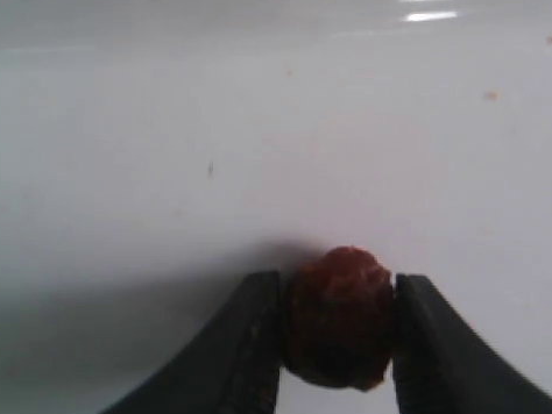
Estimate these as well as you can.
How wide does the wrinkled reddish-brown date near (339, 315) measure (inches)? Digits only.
0.8
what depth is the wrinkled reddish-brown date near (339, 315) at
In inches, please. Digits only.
4.3
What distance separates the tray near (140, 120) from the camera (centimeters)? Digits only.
10.4
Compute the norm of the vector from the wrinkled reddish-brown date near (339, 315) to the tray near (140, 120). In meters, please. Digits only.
0.052
